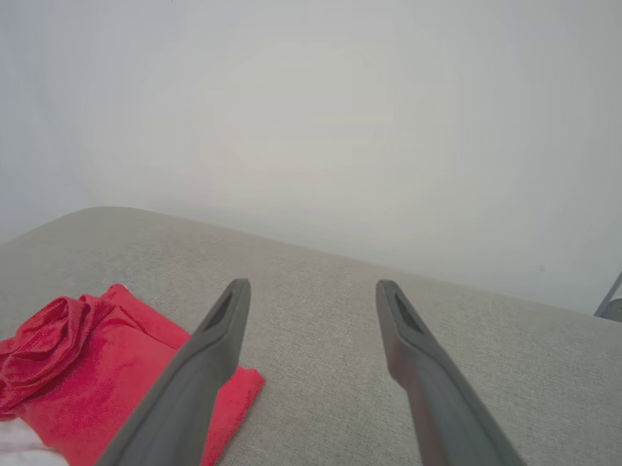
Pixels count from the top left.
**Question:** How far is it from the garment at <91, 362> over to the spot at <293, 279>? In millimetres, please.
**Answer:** 230 mm

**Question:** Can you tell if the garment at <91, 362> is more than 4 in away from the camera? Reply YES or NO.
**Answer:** YES

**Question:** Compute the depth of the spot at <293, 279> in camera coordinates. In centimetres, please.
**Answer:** 41.3 cm

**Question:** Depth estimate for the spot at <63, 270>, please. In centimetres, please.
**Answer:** 45.4 cm

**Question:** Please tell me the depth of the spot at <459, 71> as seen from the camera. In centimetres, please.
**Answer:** 44.3 cm

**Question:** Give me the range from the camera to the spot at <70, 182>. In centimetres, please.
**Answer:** 99.6 cm

